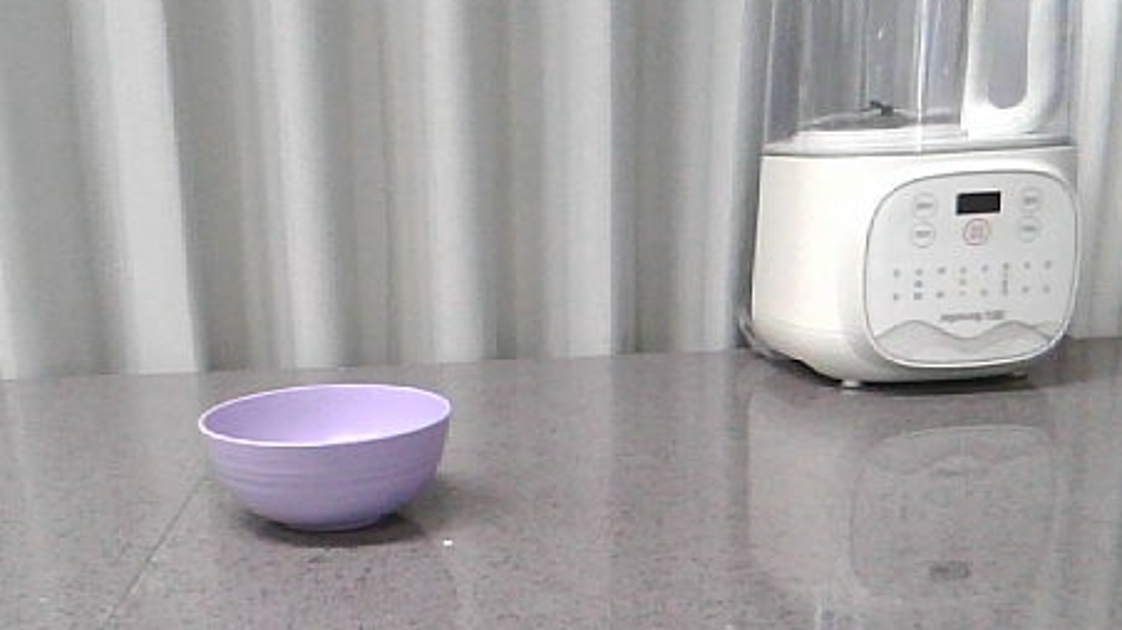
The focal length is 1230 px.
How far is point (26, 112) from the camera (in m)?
1.019
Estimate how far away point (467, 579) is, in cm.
55.6
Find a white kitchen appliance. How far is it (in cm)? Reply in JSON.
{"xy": [919, 246], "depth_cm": 81.9}
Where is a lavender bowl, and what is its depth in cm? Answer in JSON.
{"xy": [318, 457], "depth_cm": 57.9}
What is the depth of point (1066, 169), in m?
0.839
